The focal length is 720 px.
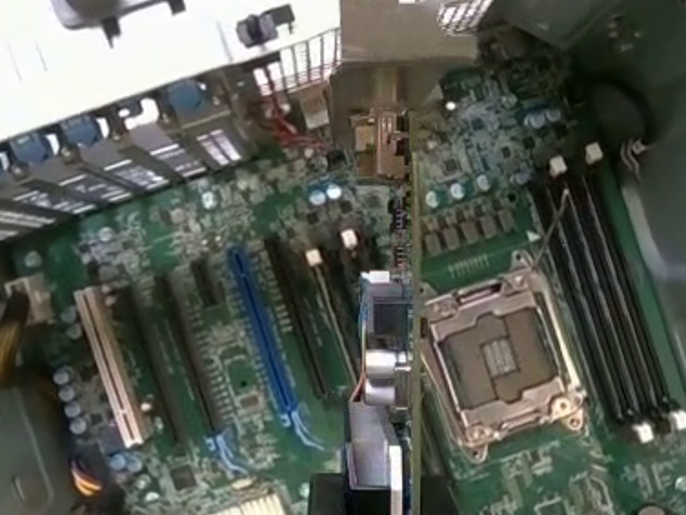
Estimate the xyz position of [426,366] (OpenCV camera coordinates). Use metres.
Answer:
(0.044, 0.058, 0.381)

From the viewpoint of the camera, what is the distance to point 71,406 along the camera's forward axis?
1.223 feet

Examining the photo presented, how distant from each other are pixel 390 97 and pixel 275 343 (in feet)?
0.81

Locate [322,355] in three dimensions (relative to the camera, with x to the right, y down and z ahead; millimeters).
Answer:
(-11, 53, 383)

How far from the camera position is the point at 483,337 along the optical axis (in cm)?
38.4

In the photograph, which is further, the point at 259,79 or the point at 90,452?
the point at 90,452

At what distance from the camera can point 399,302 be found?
0.519 ft

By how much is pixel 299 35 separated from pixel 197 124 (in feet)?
0.20

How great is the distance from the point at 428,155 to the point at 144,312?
0.17 metres

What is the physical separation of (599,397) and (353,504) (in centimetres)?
28.0

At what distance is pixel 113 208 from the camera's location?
1.255ft

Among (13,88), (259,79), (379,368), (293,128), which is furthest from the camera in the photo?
(293,128)

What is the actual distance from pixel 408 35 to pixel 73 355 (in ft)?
0.99

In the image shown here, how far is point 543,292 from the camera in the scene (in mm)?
387

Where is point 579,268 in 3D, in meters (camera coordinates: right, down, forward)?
(0.126, 0.006, 0.387)

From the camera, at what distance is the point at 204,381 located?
0.38m

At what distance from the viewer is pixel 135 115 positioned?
275 millimetres

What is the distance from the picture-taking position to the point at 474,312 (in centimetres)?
38.1

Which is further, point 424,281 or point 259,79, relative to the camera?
point 424,281

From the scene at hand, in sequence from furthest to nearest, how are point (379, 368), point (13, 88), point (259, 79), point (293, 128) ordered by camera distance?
1. point (293, 128)
2. point (259, 79)
3. point (13, 88)
4. point (379, 368)

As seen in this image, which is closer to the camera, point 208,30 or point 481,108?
point 208,30

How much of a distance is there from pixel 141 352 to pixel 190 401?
1.46 inches

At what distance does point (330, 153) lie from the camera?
376 millimetres
